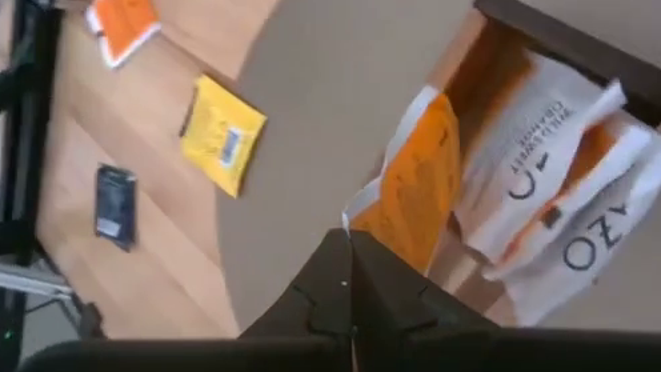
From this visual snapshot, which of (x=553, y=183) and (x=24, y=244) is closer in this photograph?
(x=553, y=183)

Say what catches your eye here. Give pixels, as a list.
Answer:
- orange-and-white tea sachet [409, 180]

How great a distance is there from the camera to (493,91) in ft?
0.575

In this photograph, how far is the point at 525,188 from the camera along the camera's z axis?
13.4 centimetres

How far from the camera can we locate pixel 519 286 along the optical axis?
139 mm

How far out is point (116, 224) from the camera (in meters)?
0.402

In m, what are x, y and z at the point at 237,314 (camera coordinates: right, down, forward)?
(-0.071, 0.098, 0.330)

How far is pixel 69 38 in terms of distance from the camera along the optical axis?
42.1 cm

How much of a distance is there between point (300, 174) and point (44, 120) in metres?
0.372

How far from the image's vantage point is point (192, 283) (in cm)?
35.8

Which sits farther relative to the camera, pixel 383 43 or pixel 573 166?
pixel 383 43

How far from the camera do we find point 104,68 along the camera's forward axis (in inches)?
15.45

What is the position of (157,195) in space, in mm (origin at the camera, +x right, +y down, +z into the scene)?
(-151, 8, 370)

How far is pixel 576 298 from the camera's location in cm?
19.7

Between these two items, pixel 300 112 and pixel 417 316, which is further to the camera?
pixel 300 112

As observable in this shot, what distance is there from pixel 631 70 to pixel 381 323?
0.103 metres

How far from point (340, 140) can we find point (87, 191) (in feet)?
1.070

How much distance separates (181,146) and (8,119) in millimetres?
315
